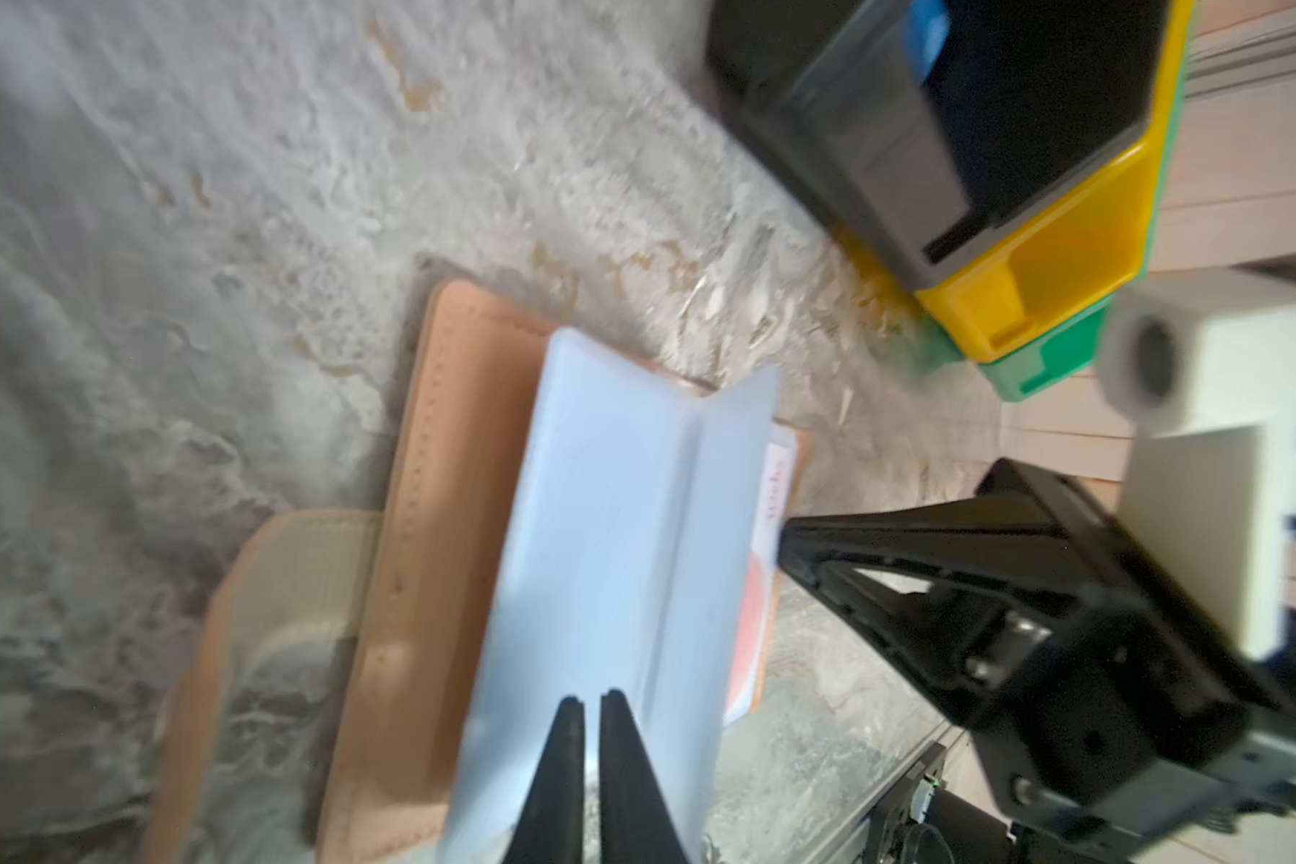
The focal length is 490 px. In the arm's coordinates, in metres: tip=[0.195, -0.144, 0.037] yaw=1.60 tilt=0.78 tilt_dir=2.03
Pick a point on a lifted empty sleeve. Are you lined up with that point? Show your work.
Lifted empty sleeve: pixel (625, 523)
Where the gripper would land if it went straight down: (547, 678)
Error right in the picture: about 0.025 m
Error up in the picture: about 0.027 m
Picture right, in the arm's axes = (cos(yaw), sin(yaw)) = (cos(1.60), sin(1.60)) = (-0.029, 1.000)
Picture up, in the arm's axes = (-sin(yaw), cos(yaw)) = (-1.000, -0.029)
Move = error right * picture right + error up * picture up = 0.025 * (-0.029, 1.000) + 0.027 * (-1.000, -0.029) = (-0.028, 0.024) m
Goal = tip + move = (0.195, -0.144) + (-0.028, 0.024) = (0.167, -0.120) m
Length of the move = sqrt((-0.028)^2 + 0.024^2) = 0.037 m
Lined up (within 0.02 m)? 0.037 >= 0.02, so no
